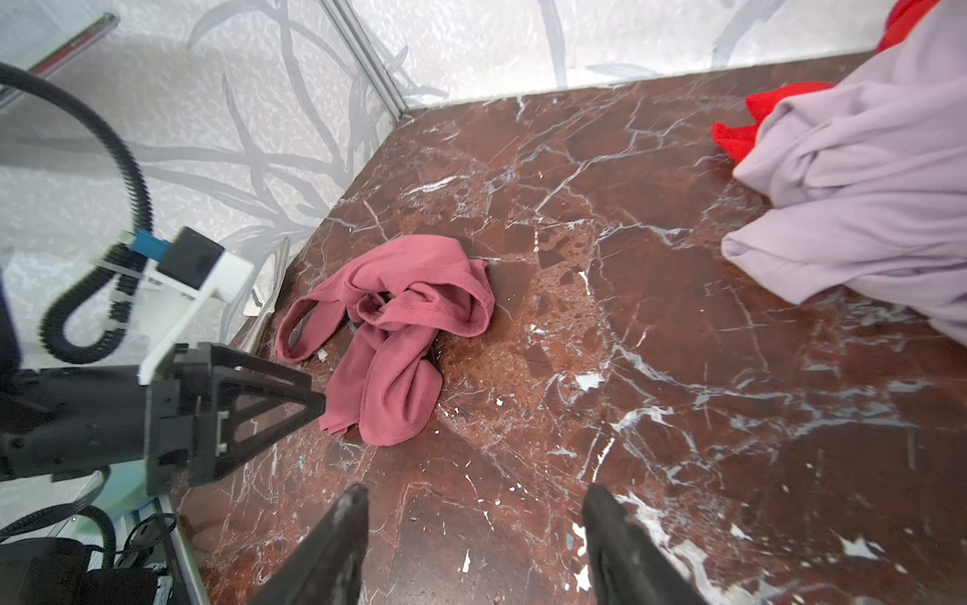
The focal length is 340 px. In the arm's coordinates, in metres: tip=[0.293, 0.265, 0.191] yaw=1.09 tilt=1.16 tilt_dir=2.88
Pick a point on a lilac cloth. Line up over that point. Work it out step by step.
Lilac cloth: at (857, 158)
Going straight down, the gripper lands at: (589, 543)
Offset right in the image ≈ 0.191 m
Offset up in the image ≈ 0.154 m
Image right, in the arm's axes = (cos(yaw), sin(yaw)) = (cos(1.09), sin(1.09)) = (0.462, 0.887)
Image up, in the arm's axes = (-sin(yaw), cos(yaw)) = (-0.887, 0.462)
Move = offset right · image right + offset up · image up = 0.191 · (0.462, 0.887) + 0.154 · (-0.887, 0.462) = (-0.048, 0.241) m
New position = tip + move = (0.293, 0.265) + (-0.048, 0.241) = (0.245, 0.506) m
Distance to move = √((-0.048)² + 0.241²) = 0.246 m
Lined up before the move (within 0.02 m)? 0.246 ≥ 0.02, so no
